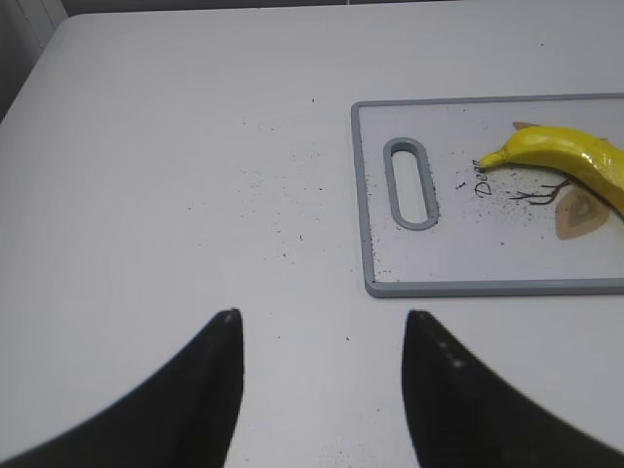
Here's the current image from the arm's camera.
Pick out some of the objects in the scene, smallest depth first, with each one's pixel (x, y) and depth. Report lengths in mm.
- gray cutting board: [484, 241]; 391 mm
- yellow banana: [592, 160]; 406 mm

